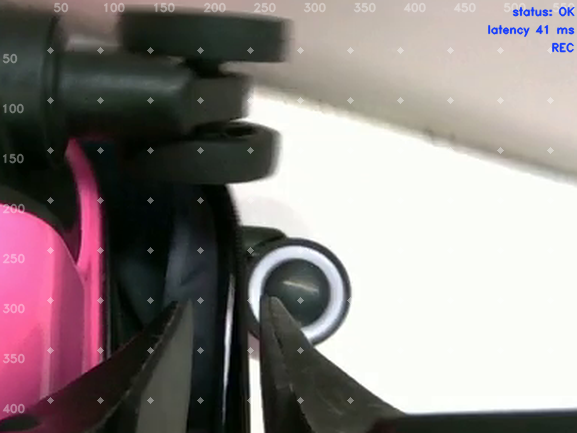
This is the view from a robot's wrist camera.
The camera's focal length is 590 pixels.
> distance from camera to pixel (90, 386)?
0.087 metres
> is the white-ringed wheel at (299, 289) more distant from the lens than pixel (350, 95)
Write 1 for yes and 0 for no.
0
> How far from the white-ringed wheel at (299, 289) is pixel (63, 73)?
0.156 metres
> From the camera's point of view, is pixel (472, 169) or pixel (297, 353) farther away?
pixel (472, 169)
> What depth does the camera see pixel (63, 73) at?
0.149 metres
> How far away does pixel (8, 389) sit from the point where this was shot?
0.125 metres
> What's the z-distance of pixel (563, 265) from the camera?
0.355 metres
